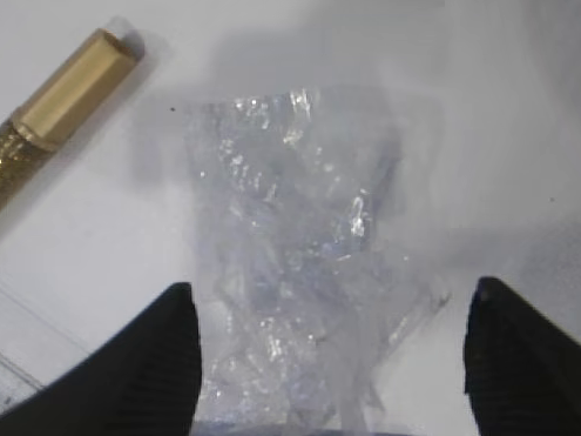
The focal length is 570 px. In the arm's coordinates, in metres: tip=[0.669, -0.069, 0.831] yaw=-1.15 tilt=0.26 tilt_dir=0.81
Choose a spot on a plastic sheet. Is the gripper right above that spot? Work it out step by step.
Plastic sheet: pixel (310, 297)
Spot straight below the gripper: (340, 244)
Offset right in the picture ≈ -0.009 m
Offset up in the picture ≈ -0.015 m
Picture right, in the arm's axes = (cos(yaw), sin(yaw)) = (cos(-1.15), sin(-1.15)) = (0.408, -0.913)
Picture up, in the arm's axes = (-sin(yaw), cos(yaw)) = (0.913, 0.408)
Move = offset right * picture right + offset up * picture up = -0.009 * (0.408, -0.913) + (-0.015) * (0.913, 0.408) = (-0.017, 0.002) m
Goal = tip + move = (0.669, -0.069) + (-0.017, 0.002) = (0.652, -0.067) m
Length of the move = sqrt((-0.017)^2 + 0.002^2) = 0.017 m
Lined up (within 0.02 m)? 0.017 < 0.02, so yes
